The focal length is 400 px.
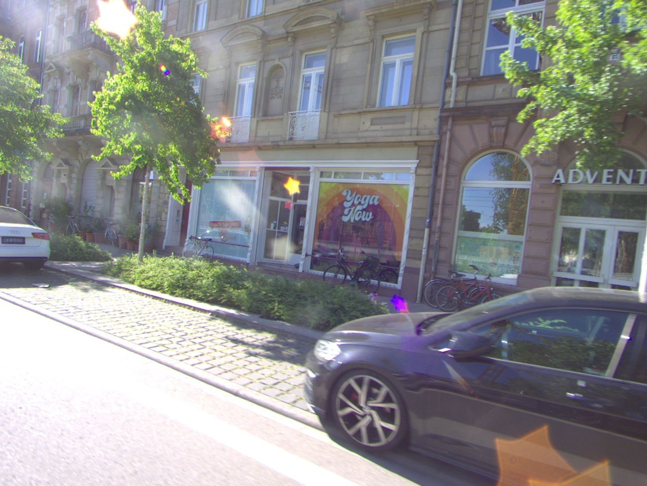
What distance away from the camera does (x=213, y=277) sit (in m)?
8.23

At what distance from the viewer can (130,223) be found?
1855cm

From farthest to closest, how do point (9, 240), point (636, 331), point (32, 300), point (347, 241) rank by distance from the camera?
point (347, 241) → point (9, 240) → point (32, 300) → point (636, 331)

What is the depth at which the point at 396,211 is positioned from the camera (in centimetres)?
1164

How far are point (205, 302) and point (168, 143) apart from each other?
4058mm

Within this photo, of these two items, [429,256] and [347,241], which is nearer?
[429,256]

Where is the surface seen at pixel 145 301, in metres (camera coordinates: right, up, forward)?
(-3.40, -1.07, 7.67)

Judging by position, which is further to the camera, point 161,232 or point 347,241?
point 161,232

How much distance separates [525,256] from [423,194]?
2.99 metres

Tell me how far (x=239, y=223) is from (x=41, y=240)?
670 cm

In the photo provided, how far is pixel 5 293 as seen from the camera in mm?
7124

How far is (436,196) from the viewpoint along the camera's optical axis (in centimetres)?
1069

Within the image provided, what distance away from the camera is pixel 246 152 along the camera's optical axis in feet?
48.1

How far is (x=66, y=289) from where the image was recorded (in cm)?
801

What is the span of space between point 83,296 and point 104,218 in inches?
525

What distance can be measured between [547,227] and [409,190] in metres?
3.61

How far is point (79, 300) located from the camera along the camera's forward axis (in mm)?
7128

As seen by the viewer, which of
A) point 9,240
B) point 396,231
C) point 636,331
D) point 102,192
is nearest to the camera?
point 636,331

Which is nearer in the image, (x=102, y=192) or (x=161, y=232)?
(x=161, y=232)

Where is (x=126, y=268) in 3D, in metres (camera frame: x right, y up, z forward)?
(-4.72, -0.58, 9.62)

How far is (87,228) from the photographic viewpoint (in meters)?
19.0

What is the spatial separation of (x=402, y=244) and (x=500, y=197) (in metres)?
5.97

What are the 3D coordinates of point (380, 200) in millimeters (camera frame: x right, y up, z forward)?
(1702, 1225, 11959)
